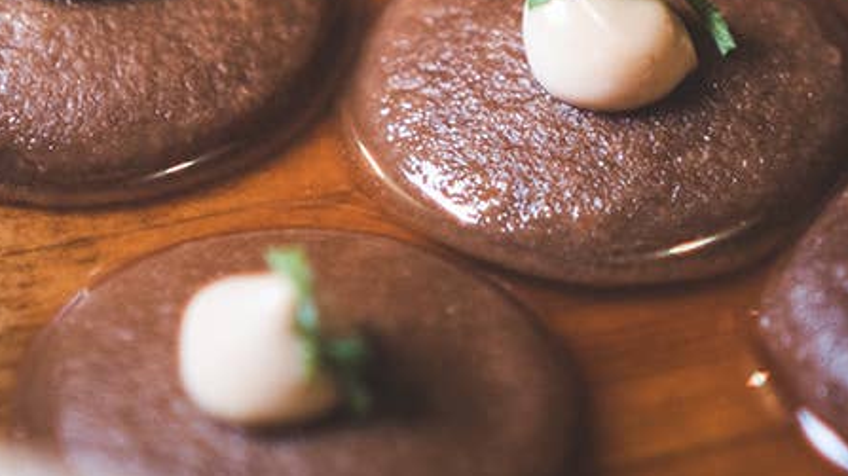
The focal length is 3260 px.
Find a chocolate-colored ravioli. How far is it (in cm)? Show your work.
Pixel: (370, 467)
Opposite edges: (23, 368), (579, 414)
Apparent span = √((579 − 23)² + (414 − 368)²) = 558 px
Physical span ≈ 4.4 cm
Distance = focal length × physical span / apparent span = 3260 × 4.4 / 558 = 25.7 cm
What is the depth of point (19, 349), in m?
0.271
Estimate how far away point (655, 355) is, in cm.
27.1
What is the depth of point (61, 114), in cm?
28.3
